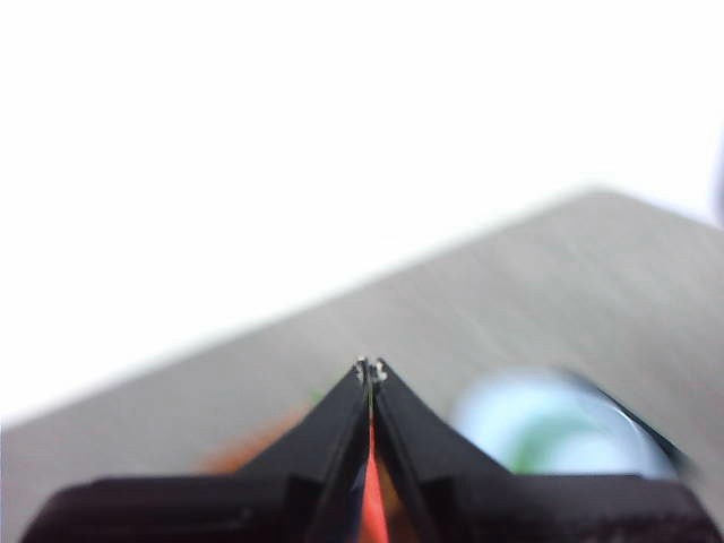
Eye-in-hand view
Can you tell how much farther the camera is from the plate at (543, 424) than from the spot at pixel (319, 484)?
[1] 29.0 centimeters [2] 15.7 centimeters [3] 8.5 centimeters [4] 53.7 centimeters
4
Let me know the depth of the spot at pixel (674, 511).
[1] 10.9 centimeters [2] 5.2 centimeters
2
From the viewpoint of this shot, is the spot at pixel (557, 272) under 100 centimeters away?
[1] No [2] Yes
2
